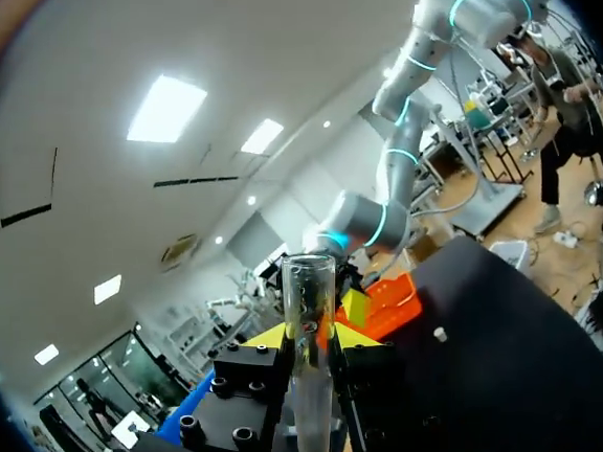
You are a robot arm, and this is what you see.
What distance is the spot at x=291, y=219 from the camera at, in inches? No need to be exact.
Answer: approximately 227 inches
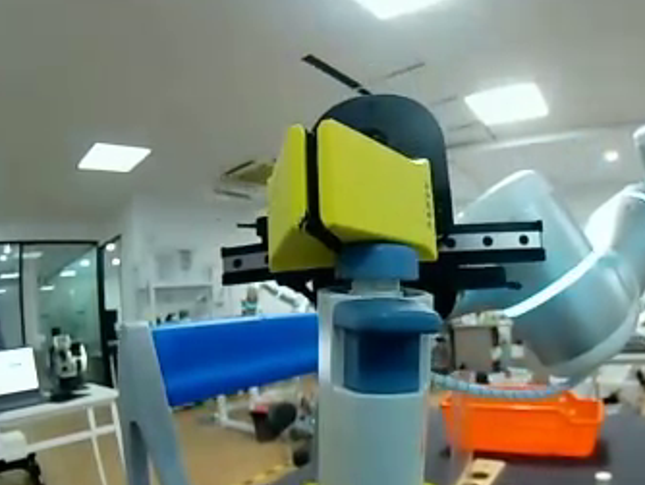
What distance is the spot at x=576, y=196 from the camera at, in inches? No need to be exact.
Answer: approximately 183 inches
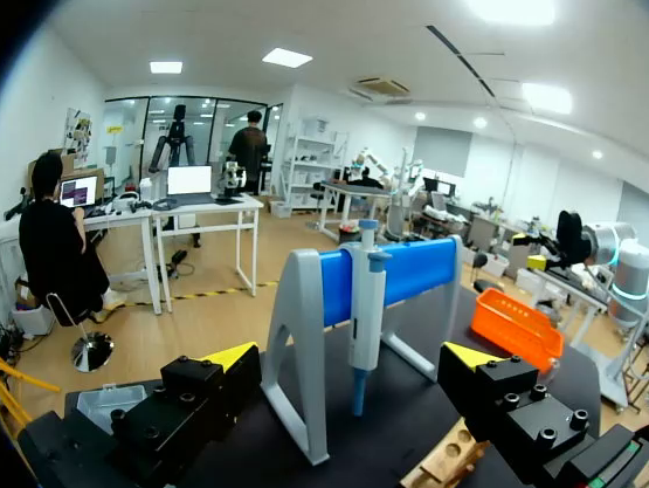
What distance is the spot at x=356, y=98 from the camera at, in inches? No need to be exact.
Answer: approximately 182 inches
